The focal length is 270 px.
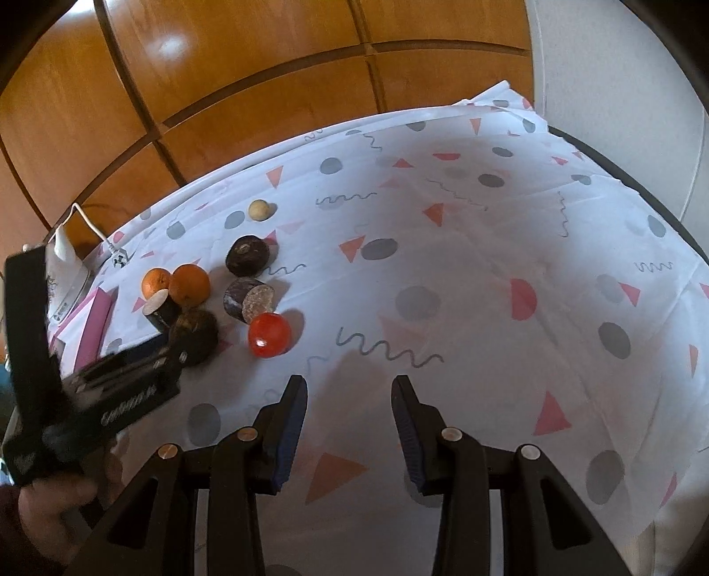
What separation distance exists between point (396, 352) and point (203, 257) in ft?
0.809

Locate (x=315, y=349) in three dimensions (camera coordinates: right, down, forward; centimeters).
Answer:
(-2.1, 2.6, 17.5)

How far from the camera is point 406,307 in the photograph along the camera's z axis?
177 mm

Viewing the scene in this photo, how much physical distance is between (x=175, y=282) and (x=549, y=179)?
41.8 cm

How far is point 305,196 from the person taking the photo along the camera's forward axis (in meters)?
0.304

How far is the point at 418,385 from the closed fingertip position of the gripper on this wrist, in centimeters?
4.0

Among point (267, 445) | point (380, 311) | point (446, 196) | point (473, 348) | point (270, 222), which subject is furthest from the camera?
point (270, 222)

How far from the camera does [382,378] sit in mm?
151

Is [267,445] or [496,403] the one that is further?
[496,403]

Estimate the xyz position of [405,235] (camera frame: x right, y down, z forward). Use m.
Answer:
(0.048, -0.062, 0.222)

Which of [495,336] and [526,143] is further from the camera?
[526,143]

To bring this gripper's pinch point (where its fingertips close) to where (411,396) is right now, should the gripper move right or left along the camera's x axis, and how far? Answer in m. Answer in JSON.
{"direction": "right", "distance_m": 0.023}

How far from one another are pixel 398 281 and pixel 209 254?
22.0 cm

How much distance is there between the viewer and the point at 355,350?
16.7 centimetres

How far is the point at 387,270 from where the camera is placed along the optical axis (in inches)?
7.94

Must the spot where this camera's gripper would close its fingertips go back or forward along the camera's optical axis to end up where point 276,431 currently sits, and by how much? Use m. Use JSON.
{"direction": "back", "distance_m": 0.049}

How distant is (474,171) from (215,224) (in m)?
0.333

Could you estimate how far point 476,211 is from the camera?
0.728 feet

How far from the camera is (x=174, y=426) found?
156 mm

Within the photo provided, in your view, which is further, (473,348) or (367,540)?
(473,348)

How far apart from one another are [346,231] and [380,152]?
6.21 inches

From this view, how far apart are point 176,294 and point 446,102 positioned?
54.3cm

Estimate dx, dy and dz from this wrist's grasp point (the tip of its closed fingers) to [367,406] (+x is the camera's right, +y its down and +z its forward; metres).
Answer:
(0.009, 0.017, 0.013)

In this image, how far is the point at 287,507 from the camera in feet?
0.369

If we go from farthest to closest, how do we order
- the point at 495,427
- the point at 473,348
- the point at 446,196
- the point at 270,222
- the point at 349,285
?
1. the point at 270,222
2. the point at 446,196
3. the point at 349,285
4. the point at 473,348
5. the point at 495,427

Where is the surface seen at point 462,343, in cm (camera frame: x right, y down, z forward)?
(6.7, 2.0, 15.1)

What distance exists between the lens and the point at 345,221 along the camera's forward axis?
0.835ft
